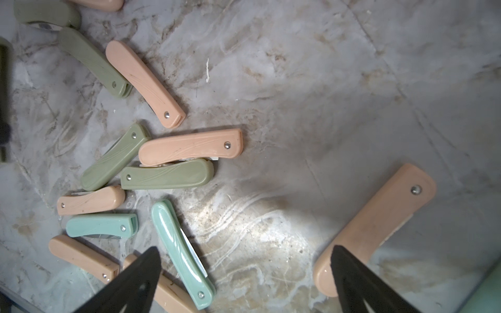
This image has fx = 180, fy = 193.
Prompt: Would moving the teal knife at 182,251 rightward in the camera view bring it horizontally closer to the pink knife at 379,225?
Response: yes

Prompt: If I widen the canvas only on the side opposite where the teal knife at 182,251 lies relative to the gripper, do I extend the left or right edge?
Response: right

Prompt: Would pushing the pink knife at 379,225 toward the gripper mean moving it leftward in the camera's view?
Response: yes

